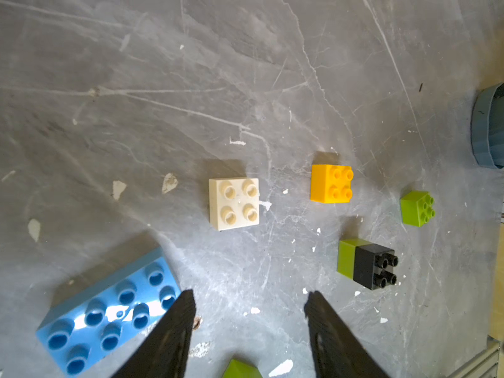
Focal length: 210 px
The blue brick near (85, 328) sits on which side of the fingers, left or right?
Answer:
left
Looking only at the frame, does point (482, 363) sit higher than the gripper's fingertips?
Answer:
no
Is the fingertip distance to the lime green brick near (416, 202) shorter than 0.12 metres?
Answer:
no
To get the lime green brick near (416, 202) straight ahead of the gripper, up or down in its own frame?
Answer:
down
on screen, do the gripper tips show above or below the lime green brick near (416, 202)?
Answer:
below
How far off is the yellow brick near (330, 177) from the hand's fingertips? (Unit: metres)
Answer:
around 0.126 metres
